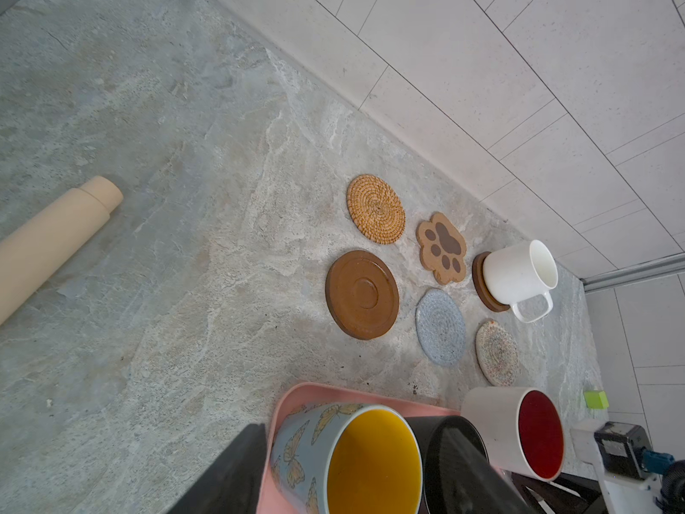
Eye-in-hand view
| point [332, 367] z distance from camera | 32.8 cm |
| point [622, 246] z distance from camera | 68.0 cm |
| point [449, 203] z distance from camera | 55.3 cm |
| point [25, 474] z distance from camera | 19.5 cm |
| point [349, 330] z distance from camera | 34.4 cm |
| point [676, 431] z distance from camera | 56.4 cm |
